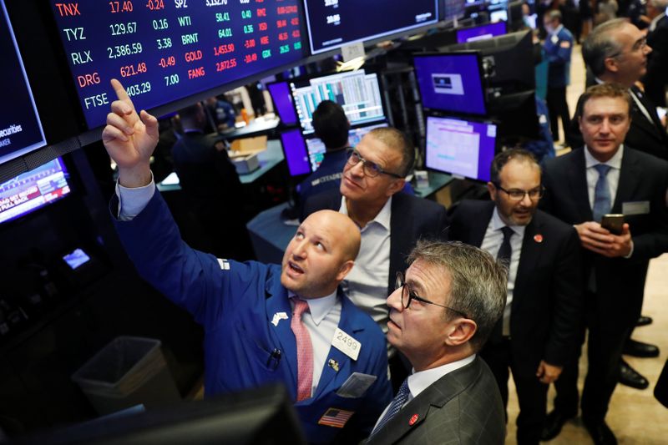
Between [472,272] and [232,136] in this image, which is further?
[232,136]

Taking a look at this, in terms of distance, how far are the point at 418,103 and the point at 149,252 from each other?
2554mm

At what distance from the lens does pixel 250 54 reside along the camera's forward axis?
2078 millimetres

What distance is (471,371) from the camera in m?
1.37

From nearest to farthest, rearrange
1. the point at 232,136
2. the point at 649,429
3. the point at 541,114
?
the point at 649,429, the point at 541,114, the point at 232,136

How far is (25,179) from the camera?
97.8 inches

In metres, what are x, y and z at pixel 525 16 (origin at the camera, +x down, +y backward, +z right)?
(-4.20, -9.48, 3.90)

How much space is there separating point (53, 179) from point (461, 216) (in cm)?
229

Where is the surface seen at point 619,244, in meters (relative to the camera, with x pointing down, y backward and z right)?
(0.10, -2.09, 1.28)

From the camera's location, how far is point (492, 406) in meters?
1.32

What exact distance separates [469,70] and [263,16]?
4.58 ft

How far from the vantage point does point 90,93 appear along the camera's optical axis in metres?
1.46

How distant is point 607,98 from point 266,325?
1.88m

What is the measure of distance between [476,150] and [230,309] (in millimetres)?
1986

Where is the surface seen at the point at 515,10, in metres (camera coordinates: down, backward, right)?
(-3.53, -7.75, 3.03)

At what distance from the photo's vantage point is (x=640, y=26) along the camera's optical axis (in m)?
8.20

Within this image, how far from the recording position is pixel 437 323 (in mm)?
1390

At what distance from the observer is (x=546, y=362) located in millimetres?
2195

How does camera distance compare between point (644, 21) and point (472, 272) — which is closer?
point (472, 272)

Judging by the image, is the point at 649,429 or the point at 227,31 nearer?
the point at 227,31

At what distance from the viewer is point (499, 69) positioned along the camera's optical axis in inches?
139

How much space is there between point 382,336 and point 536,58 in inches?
152

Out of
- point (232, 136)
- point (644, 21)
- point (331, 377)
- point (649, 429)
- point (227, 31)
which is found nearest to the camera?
point (331, 377)
